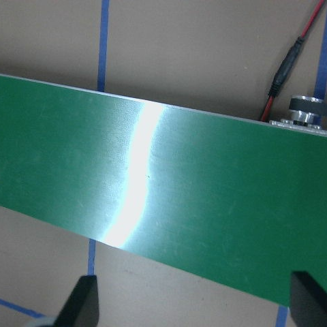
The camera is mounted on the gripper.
Q: Please give the horizontal and the vertical move that line up the jaws with the belt at <207, 205>. I need it in inches.
A: 0.9 inches to the right and 0.4 inches up should do it.
Q: Project the fingertip-to-belt at <207, 205> vector onto the approach axis: how long is it in inches?
A: 4.9 inches.
